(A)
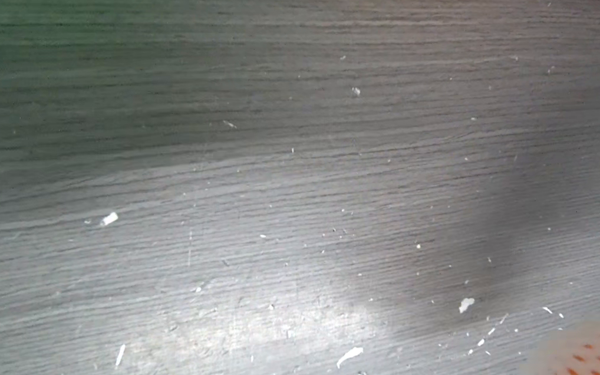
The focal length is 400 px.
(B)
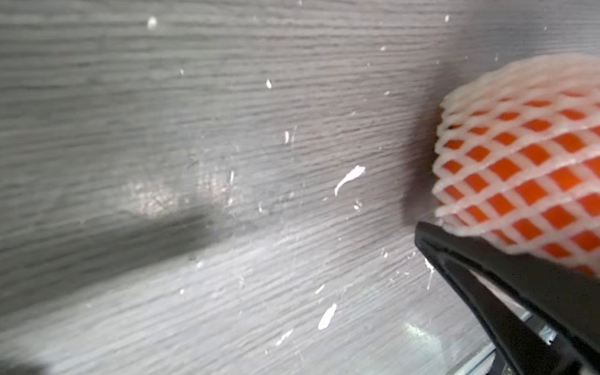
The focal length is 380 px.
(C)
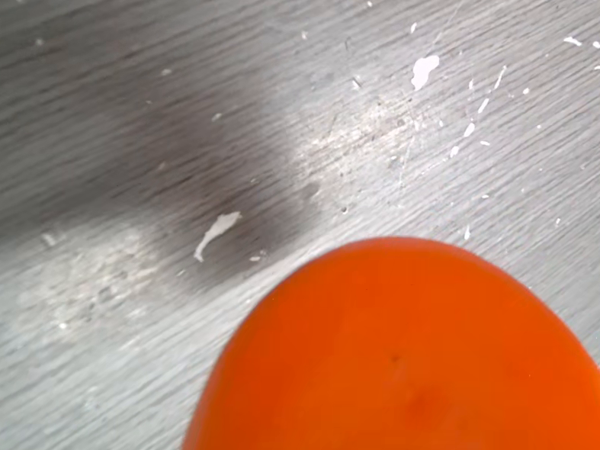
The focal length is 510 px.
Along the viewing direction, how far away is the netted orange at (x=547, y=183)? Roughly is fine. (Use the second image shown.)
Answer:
14 cm
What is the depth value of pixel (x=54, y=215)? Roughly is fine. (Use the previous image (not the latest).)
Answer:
7 cm
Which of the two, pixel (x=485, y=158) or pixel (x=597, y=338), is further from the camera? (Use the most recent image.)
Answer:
Pixel (x=597, y=338)
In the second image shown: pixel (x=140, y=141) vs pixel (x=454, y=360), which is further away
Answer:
Pixel (x=454, y=360)
